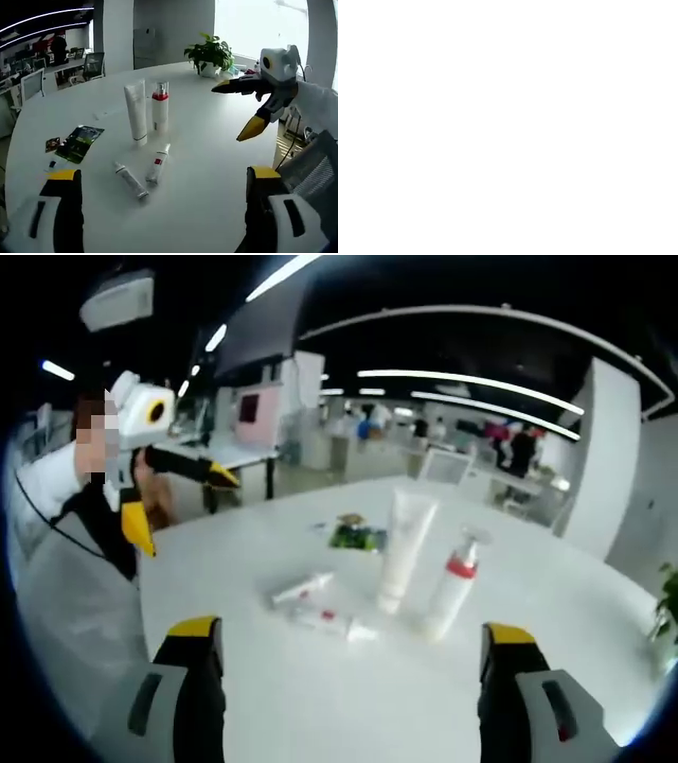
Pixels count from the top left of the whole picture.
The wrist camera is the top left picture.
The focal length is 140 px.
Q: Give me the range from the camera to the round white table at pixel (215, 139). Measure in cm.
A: Depth: 39.6 centimetres.
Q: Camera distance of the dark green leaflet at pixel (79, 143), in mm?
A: It's about 354 millimetres away.
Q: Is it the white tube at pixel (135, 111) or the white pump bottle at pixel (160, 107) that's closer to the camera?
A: The white tube is closest.
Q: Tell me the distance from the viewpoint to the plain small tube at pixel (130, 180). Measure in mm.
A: That's 244 millimetres.
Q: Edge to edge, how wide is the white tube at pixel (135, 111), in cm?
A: 4.4 centimetres, roughly.
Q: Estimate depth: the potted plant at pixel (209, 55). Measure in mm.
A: Approximately 949 millimetres.
